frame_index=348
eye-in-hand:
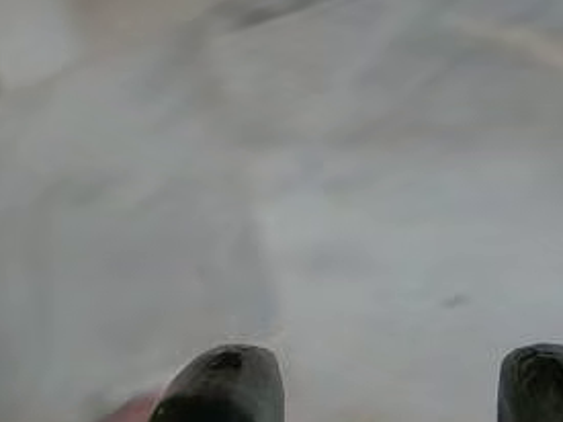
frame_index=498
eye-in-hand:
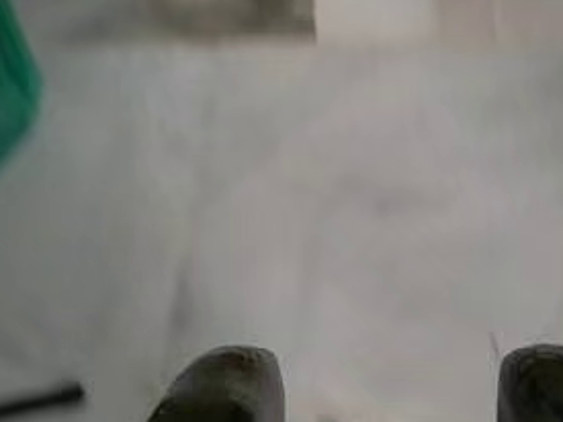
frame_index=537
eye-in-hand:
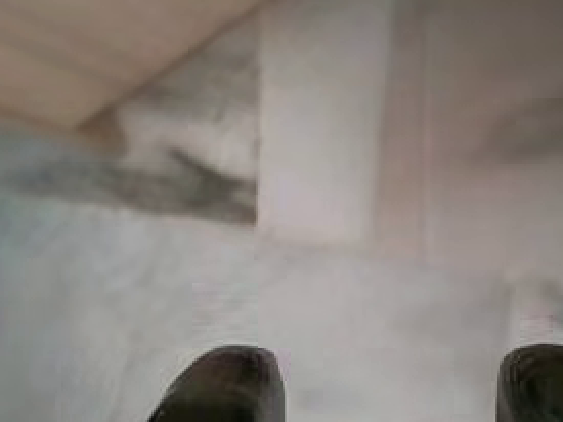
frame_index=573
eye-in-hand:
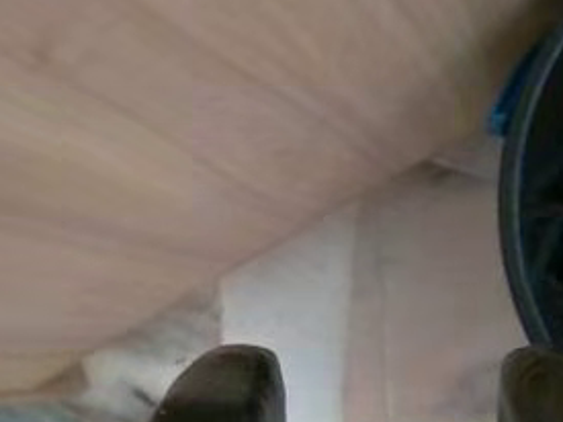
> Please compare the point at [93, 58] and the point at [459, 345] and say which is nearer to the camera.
point at [93, 58]
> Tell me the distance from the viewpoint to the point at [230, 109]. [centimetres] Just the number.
40.4
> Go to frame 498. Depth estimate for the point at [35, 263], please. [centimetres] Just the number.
89.1
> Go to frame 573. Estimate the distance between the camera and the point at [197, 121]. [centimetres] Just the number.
40.1
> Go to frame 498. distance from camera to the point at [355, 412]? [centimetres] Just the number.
70.8
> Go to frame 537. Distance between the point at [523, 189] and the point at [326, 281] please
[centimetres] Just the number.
18.3
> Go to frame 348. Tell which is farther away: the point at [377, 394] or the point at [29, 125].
point at [29, 125]
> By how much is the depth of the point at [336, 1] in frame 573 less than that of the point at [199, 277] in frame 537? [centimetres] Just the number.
40.6
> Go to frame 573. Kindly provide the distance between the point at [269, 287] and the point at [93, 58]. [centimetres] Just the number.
41.0
